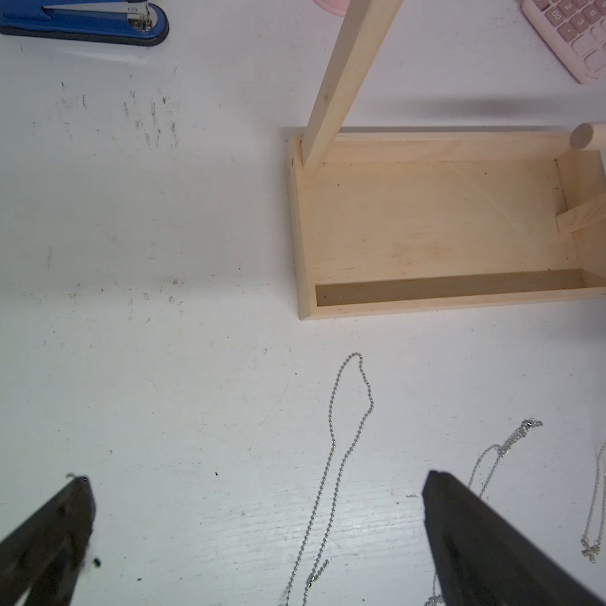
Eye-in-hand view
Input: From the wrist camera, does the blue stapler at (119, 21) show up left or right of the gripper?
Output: left
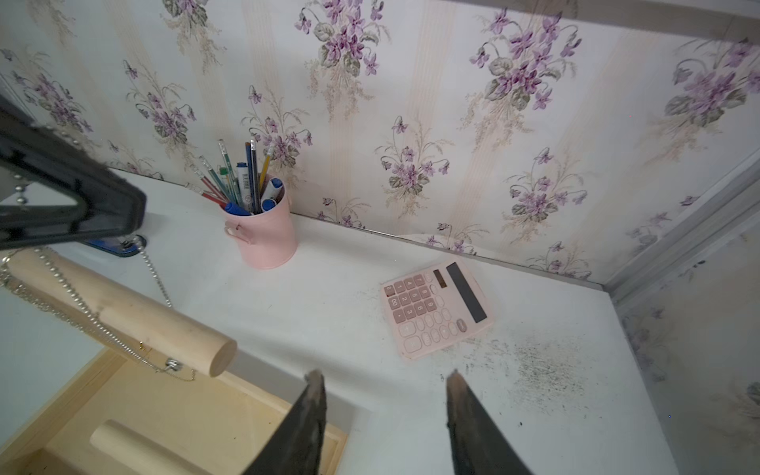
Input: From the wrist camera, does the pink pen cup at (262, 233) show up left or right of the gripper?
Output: left
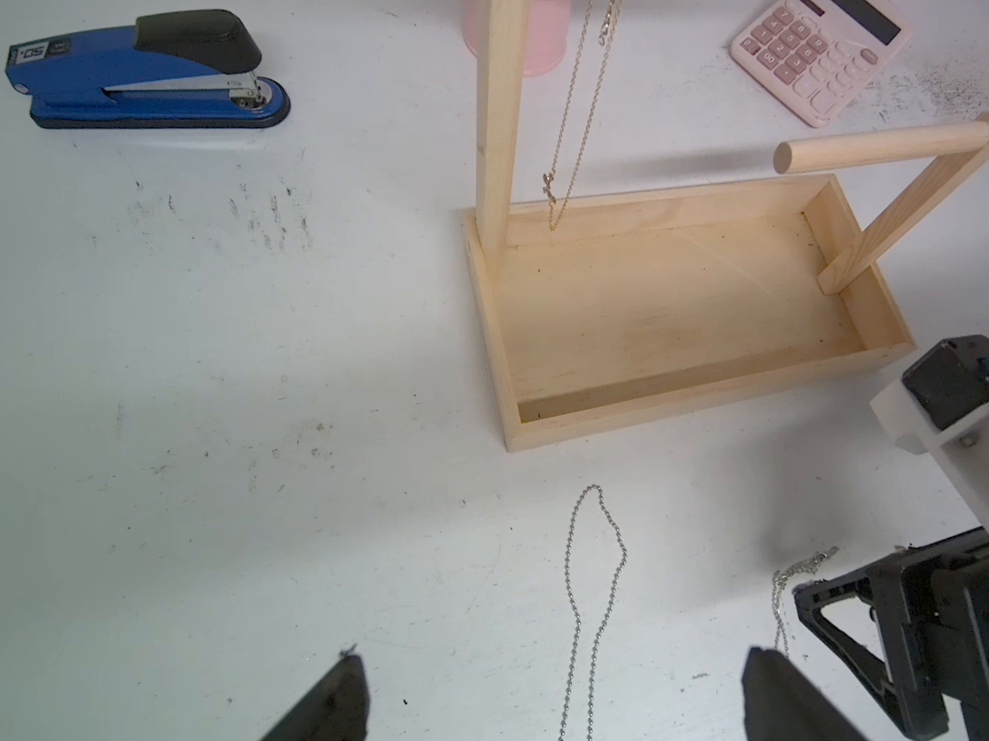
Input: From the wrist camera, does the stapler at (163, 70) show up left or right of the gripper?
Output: left
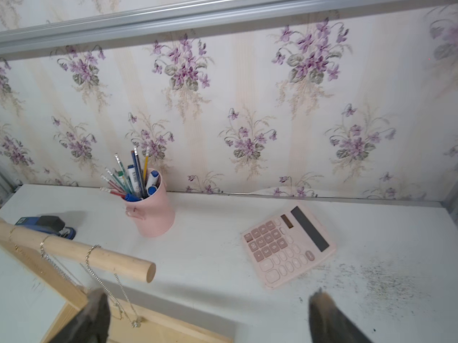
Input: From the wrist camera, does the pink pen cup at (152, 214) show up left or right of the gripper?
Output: left
